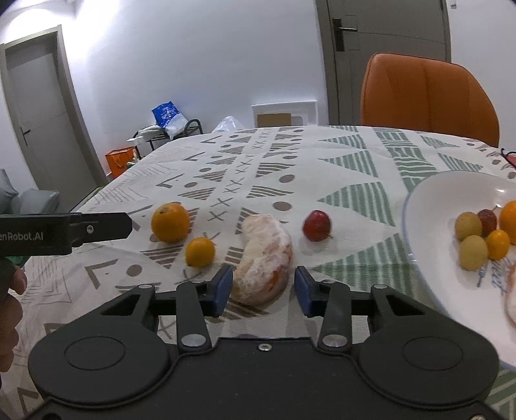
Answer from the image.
the small red fruit at <317, 225> observed depth: 0.188 m
the white plate at <429, 210> observed depth: 0.163 m
the small orange fruit at <200, 251> observed depth: 0.185 m
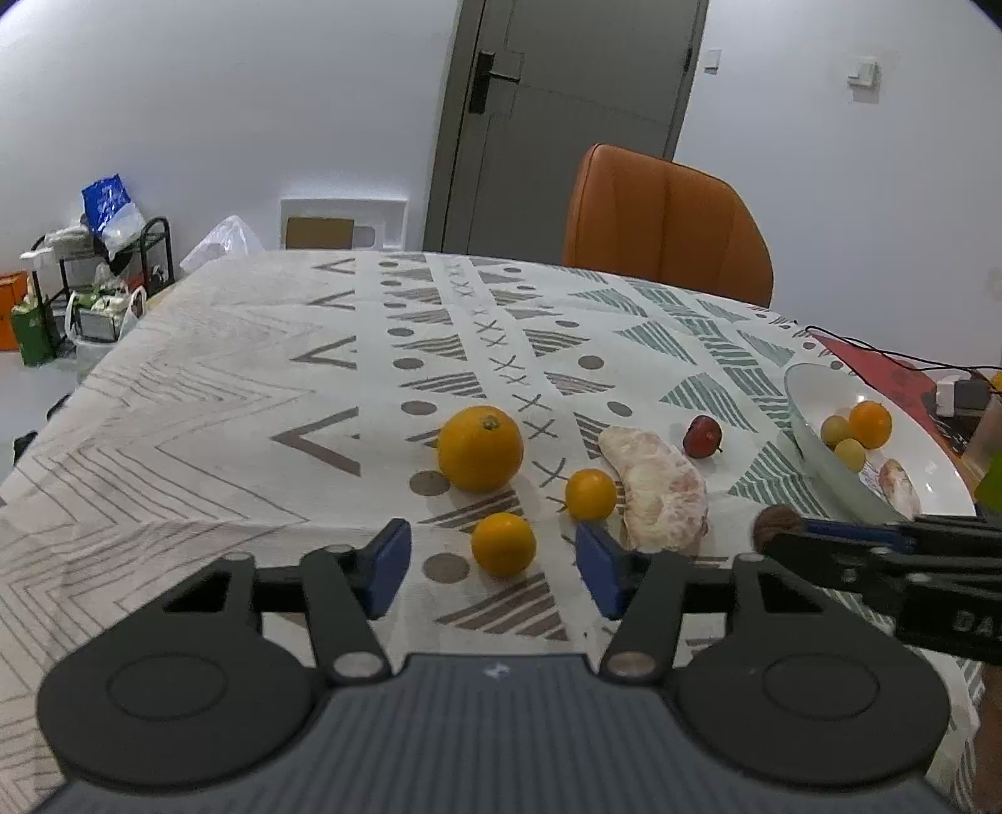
the orange chair at <667, 223> observed depth: 0.764 m
the small red fruit at <702, 436> observed depth: 0.252 m
the small orange at <502, 543> observed depth: 0.168 m
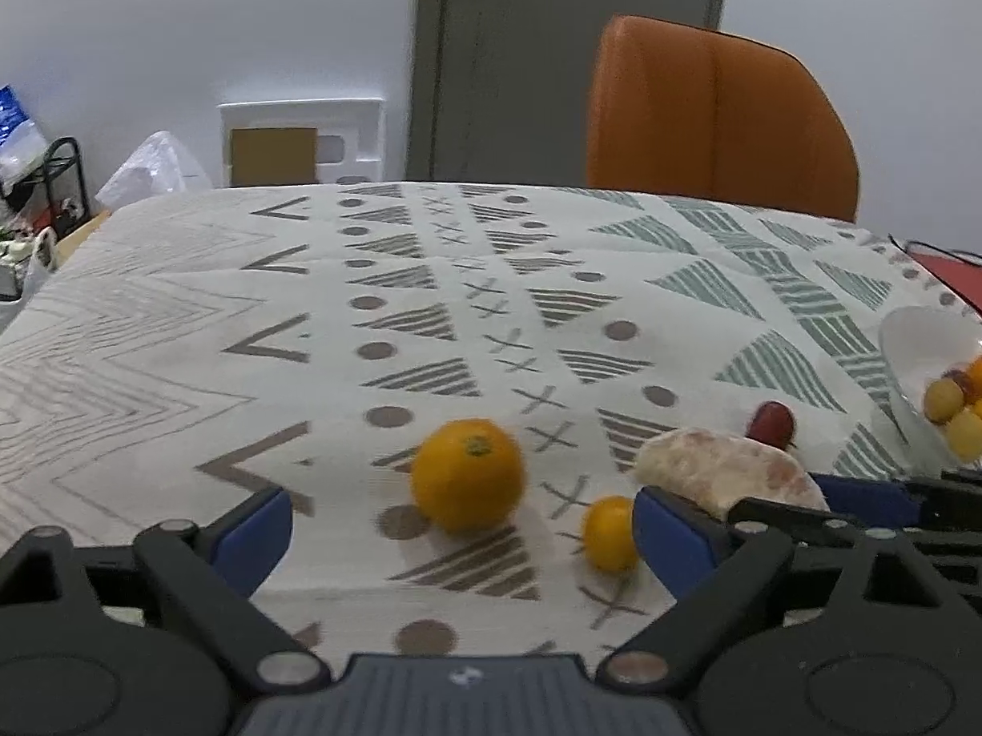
the orange at <468, 476> observed depth: 0.186 m
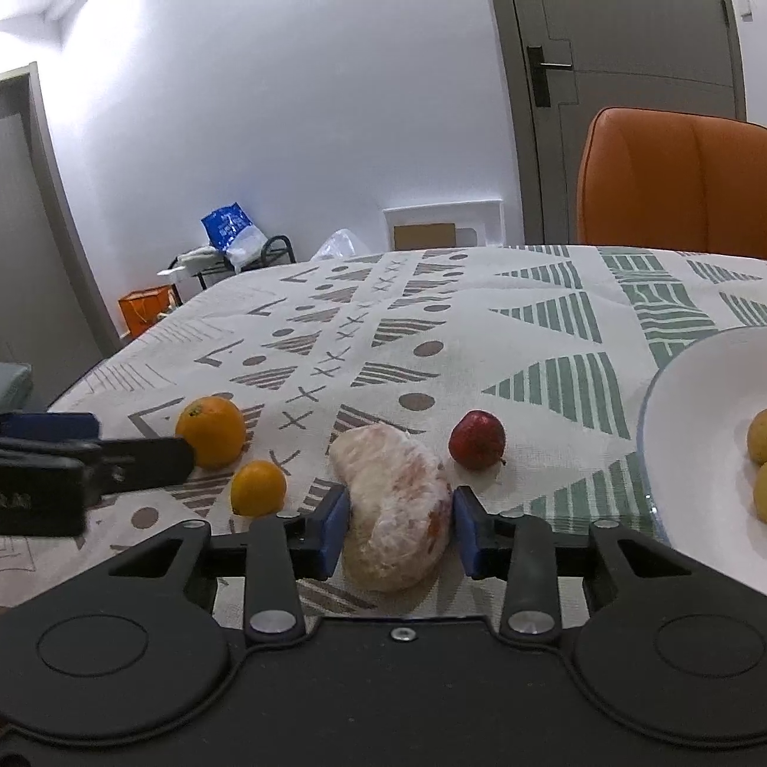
the red fruit at <477, 440> observed depth: 0.180 m
